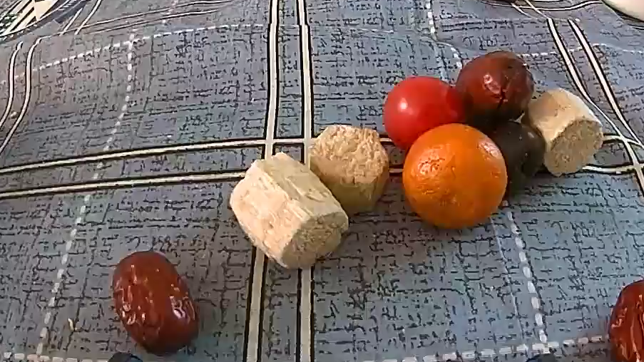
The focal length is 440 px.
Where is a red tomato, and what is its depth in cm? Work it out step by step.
Location: (417, 105)
Opposite edges: (383, 125), (454, 90)
Span in pixels = √((454 - 383)² + (125 - 90)²) = 79 px
True span ≈ 2.7 cm
Depth = focal length × true span / span in pixels = 440 × 2.7 / 79 = 15.0 cm
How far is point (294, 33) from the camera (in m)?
0.187
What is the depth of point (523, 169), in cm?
14.3
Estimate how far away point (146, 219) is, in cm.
14.4
